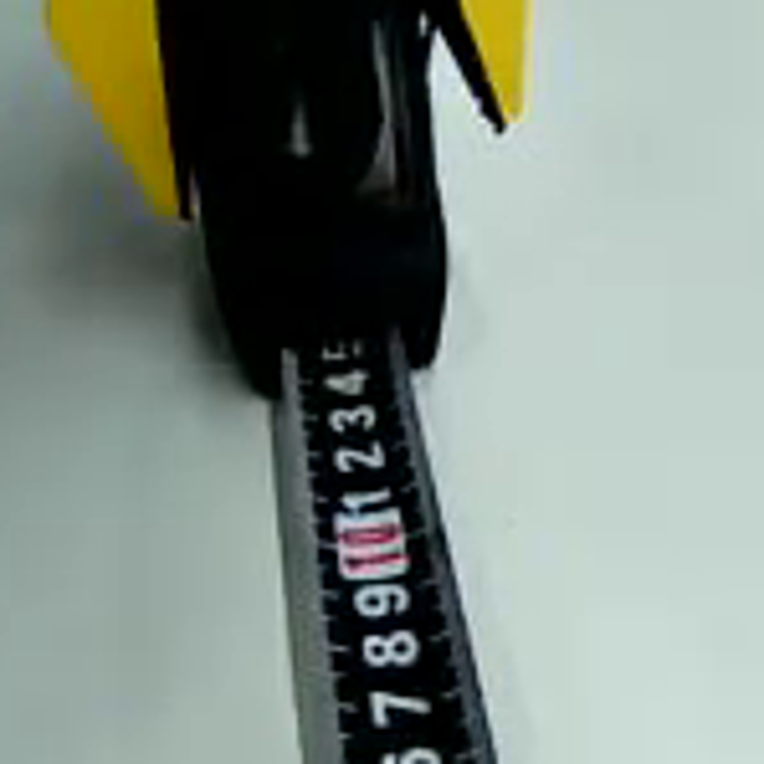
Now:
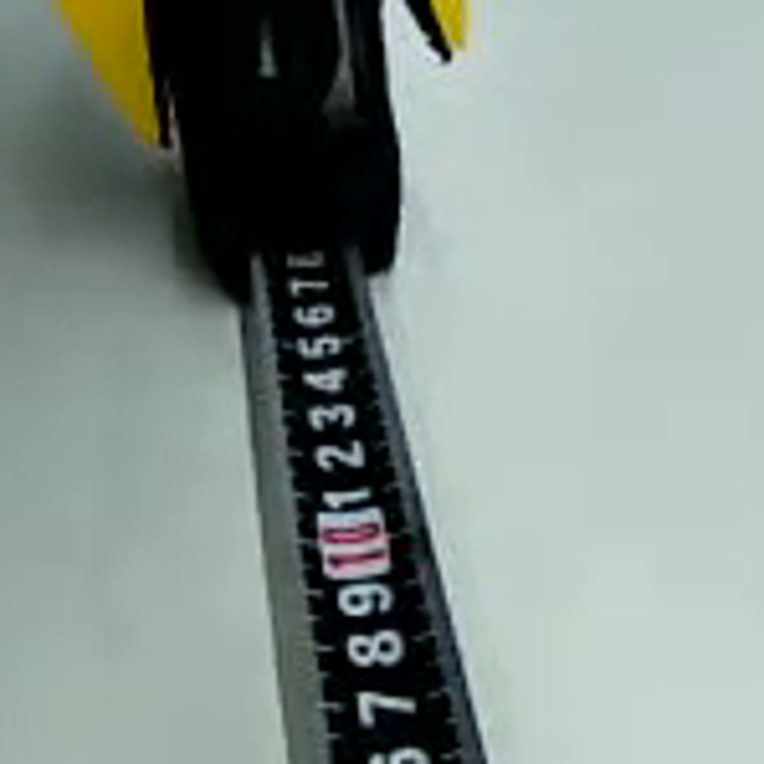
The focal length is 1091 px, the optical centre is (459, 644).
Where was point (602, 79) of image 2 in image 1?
[650, 121]
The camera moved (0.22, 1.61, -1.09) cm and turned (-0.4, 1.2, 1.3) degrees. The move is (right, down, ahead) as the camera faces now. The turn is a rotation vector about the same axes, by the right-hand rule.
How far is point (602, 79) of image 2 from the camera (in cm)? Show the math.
In image 1: (650, 121)
Lens distortion: too large to triangulate
Depth ≈ 27.8 cm
